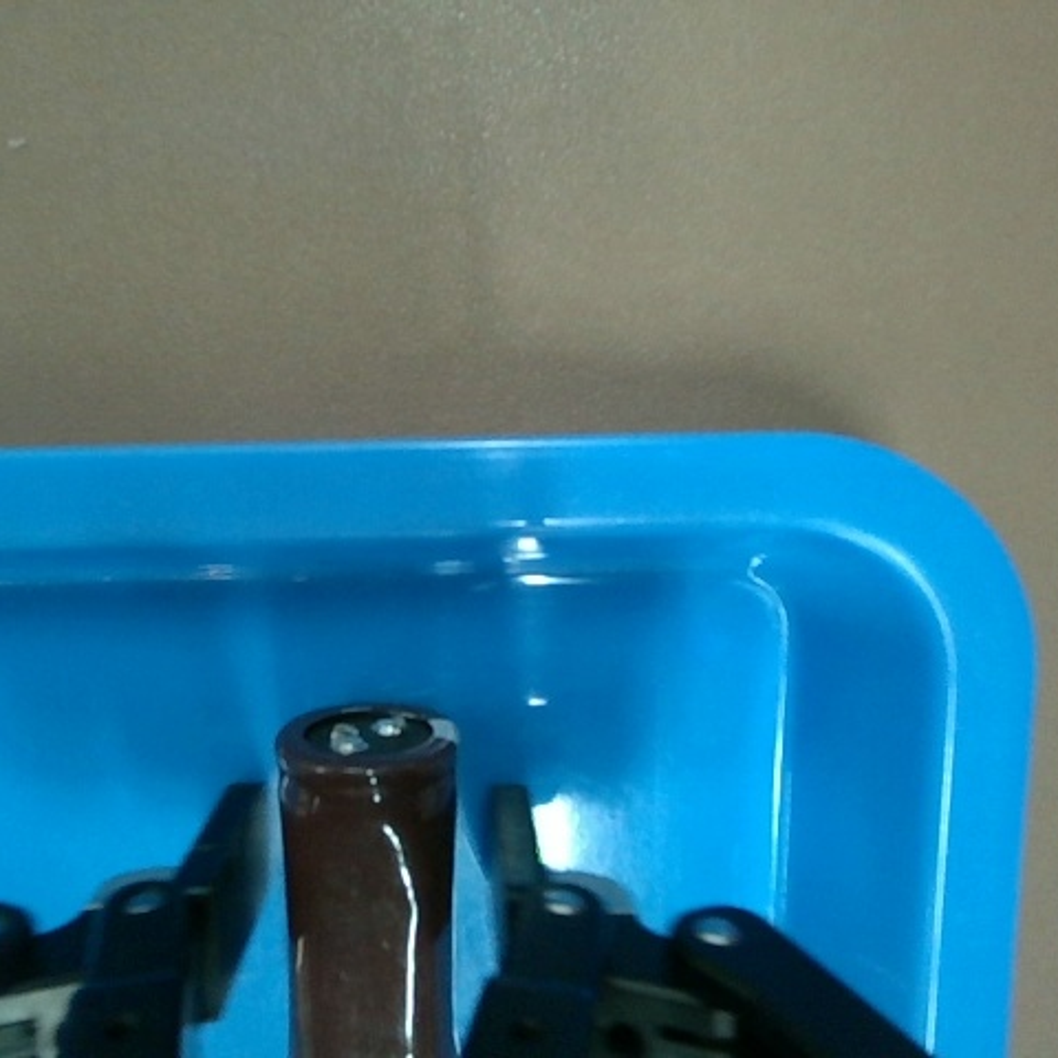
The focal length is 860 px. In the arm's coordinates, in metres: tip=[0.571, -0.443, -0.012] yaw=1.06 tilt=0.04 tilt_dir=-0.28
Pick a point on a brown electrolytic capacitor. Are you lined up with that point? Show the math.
Brown electrolytic capacitor: at (364, 770)
Spot straight below the gripper: (374, 861)
Gap right in the image ≈ 0.003 m
Gap up in the image ≈ 0.034 m
Image right, in the arm's axes = (cos(yaw), sin(yaw)) = (cos(1.06), sin(1.06)) = (0.489, 0.872)
Image up, in the arm's axes = (-sin(yaw), cos(yaw)) = (-0.872, 0.489)
Move = gap right × image right + gap up × image up = 0.003 × (0.489, 0.872) + 0.034 × (-0.872, 0.489) = (-0.028, 0.019) m
Target = tip + move = (0.571, -0.443) + (-0.028, 0.019) = (0.543, -0.424) m
Distance to move = √((-0.028)² + 0.019²) = 0.034 m
Lined up (within 0.02 m)? 0.034 ≥ 0.02, so no
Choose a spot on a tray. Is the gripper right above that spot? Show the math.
Tray: at (741, 655)
Spot straight below the gripper: (374, 861)
Gap right in the image ≈ 0.067 m
Gap up in the image ≈ 0.041 m
Image right, in the arm's axes = (cos(yaw), sin(yaw)) = (cos(1.06), sin(1.06)) = (0.489, 0.872)
Image up, in the arm's axes = (-sin(yaw), cos(yaw)) = (-0.872, 0.489)
Move = gap right × image right + gap up × image up = 0.067 × (0.489, 0.872) + 0.041 × (-0.872, 0.489) = (-0.003, 0.078) m
Target = tip + move = (0.571, -0.443) + (-0.003, 0.078) = (0.568, -0.365) m
Distance to move = √((-0.003)² + 0.078²) = 0.078 m
Lined up (within 0.02 m)? 0.078 ≥ 0.02, so no
